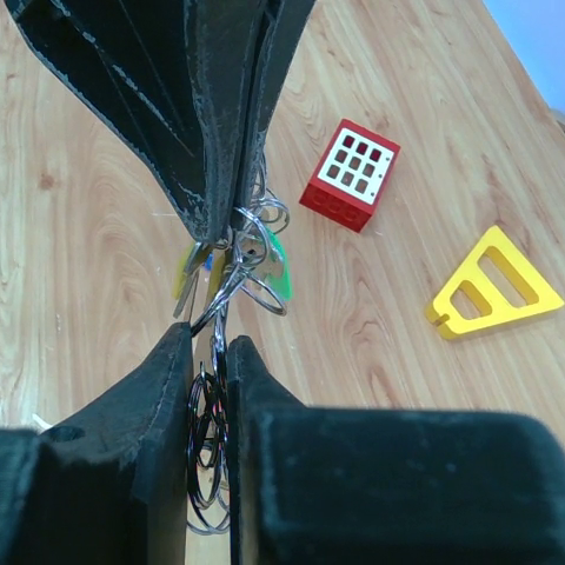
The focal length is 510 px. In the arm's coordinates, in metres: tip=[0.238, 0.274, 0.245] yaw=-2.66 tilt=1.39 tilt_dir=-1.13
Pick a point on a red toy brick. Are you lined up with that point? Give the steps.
Red toy brick: pixel (346, 183)
Where the gripper would land if lowered straight down: (152, 467)
Offset right in the image ~ 0.152 m
Offset up in the image ~ 0.242 m
Image right, in the arm's axes = (cos(yaw), sin(yaw)) = (cos(-2.66), sin(-2.66)) = (-0.886, -0.463)
Image up, in the arm's axes = (-sin(yaw), cos(yaw)) = (0.463, -0.886)
Move = offset right * image right + offset up * image up = 0.152 * (-0.886, -0.463) + 0.242 * (0.463, -0.886) = (-0.023, -0.285) m
New position = tip + move = (0.238, 0.274) + (-0.023, -0.285) = (0.215, -0.011) m
Distance to move = sqrt((-0.023)**2 + (-0.285)**2) = 0.286 m
Lined up (within 0.02 m)? 0.286 >= 0.02, so no
